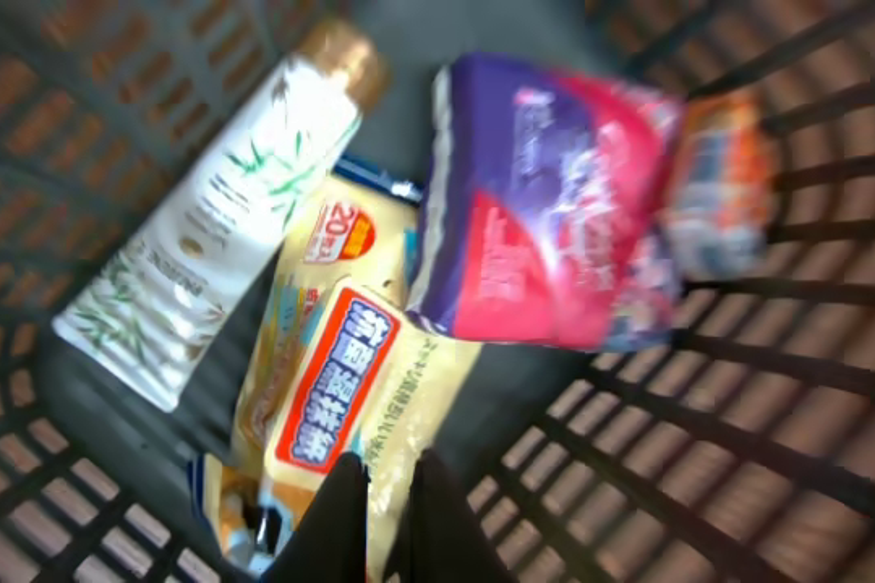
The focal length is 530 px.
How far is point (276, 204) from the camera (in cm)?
26.7
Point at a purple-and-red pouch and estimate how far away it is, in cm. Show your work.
Pixel: (542, 203)
Opposite edges: (506, 341), (563, 73)
Size in the image = √((563 − 506)² + (341 − 73)²) = 274 px
Physical size ≈ 13.0 cm
Distance = focal length × physical size ÷ size in the image = 530 × 13.0 ÷ 274 = 25.1 cm
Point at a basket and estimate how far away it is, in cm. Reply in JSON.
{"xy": [681, 462], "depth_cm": 20.3}
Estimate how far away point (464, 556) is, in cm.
5.9
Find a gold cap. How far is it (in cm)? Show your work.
Pixel: (336, 46)
Opposite edges: (313, 27), (383, 90)
Size in the image = √((383 − 313)² + (90 − 27)²) = 94 px
Physical size ≈ 4.7 cm
Distance = focal length × physical size ÷ size in the image = 530 × 4.7 ÷ 94 = 26.5 cm
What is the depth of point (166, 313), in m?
0.27
